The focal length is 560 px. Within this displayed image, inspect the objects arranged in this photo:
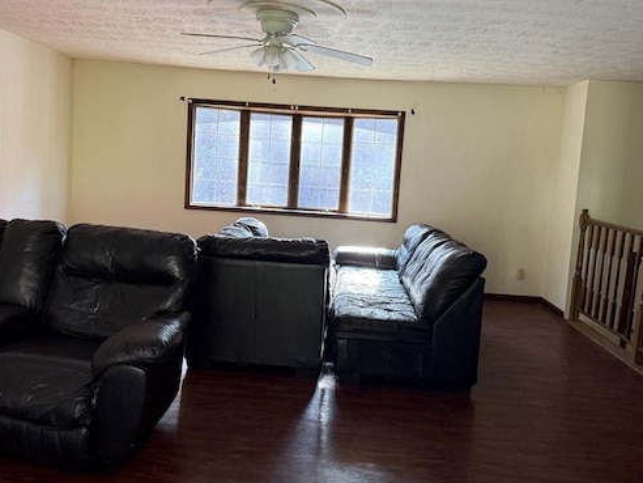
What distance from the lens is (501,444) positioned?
3.01 metres

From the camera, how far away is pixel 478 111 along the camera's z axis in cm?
594

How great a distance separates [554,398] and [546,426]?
1.42 feet

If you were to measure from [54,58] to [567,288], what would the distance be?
553 cm

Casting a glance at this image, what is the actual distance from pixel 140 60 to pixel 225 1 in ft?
9.05

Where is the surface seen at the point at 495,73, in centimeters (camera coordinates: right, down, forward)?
(164, -157, 522)

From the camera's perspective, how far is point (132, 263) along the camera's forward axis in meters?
3.02

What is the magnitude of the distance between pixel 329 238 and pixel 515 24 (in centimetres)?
329

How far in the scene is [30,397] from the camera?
2440mm

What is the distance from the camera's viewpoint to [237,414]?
3149 mm

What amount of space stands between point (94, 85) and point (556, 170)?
197 inches

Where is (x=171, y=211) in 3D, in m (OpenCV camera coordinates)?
(-1.65, -0.33, 6.18)

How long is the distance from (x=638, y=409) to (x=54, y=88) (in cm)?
562

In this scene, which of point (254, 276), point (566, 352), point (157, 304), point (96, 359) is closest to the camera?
point (96, 359)

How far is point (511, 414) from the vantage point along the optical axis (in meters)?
3.37

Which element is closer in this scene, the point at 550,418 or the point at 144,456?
the point at 144,456

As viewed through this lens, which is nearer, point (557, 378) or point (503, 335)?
point (557, 378)

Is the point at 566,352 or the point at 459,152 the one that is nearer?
the point at 566,352

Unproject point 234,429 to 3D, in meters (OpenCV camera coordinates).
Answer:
(-0.46, 0.98, 2.98)

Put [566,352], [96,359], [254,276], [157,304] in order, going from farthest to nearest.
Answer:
1. [566,352]
2. [254,276]
3. [157,304]
4. [96,359]

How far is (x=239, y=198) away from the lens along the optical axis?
6.21 meters

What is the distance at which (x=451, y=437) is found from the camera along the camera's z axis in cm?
305

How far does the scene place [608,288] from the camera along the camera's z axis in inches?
192
